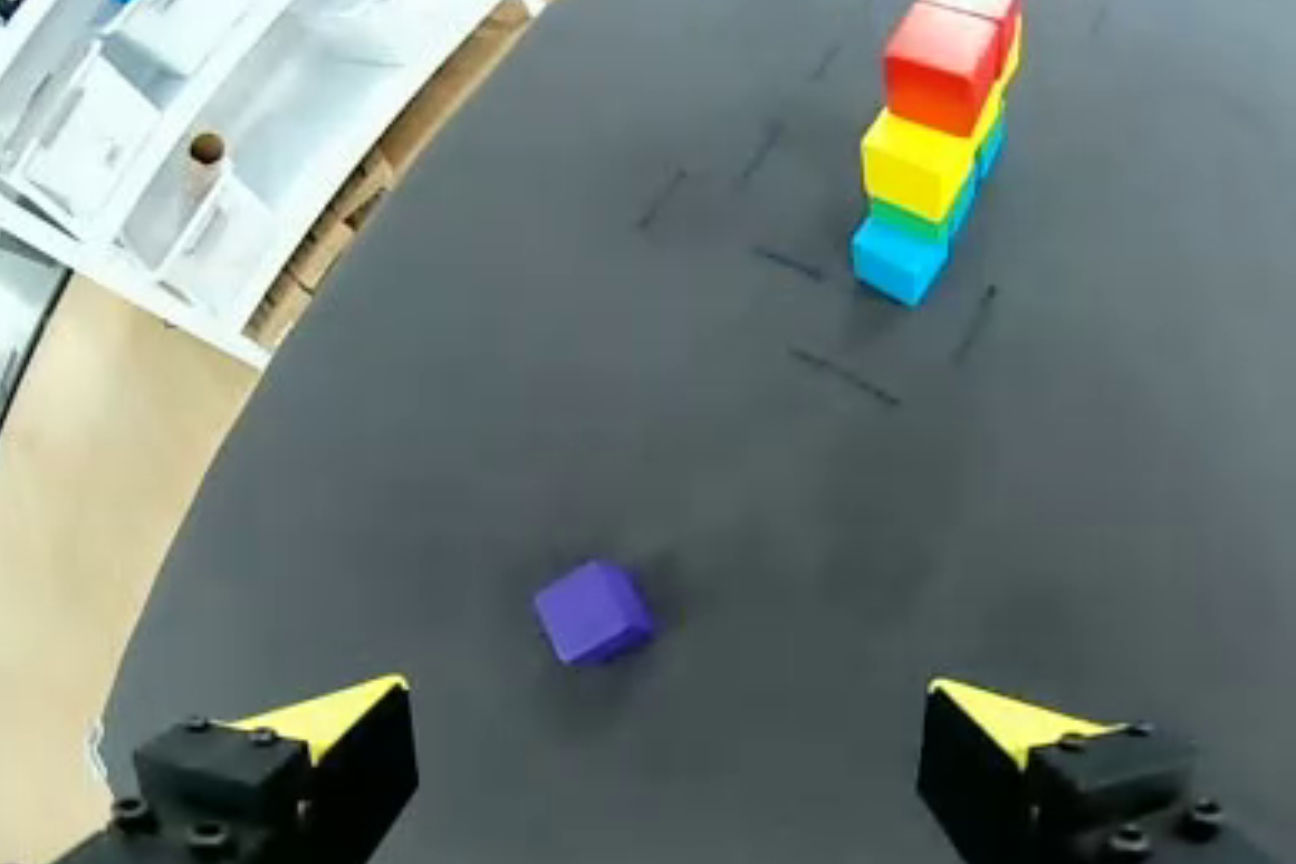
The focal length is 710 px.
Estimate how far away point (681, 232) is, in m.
0.330
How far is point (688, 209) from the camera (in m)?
0.333
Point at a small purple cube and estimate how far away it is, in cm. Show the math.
Position in the image: (591, 611)
Endpoints: (573, 573), (613, 654)
Apparent size = √((613 − 573)² + (654 − 573)²) = 90 px
Actual size ≈ 3.4 cm
Depth = focal length × actual size ÷ apparent size = 710 × 3.4 ÷ 90 = 26.8 cm
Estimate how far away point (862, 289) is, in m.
0.293
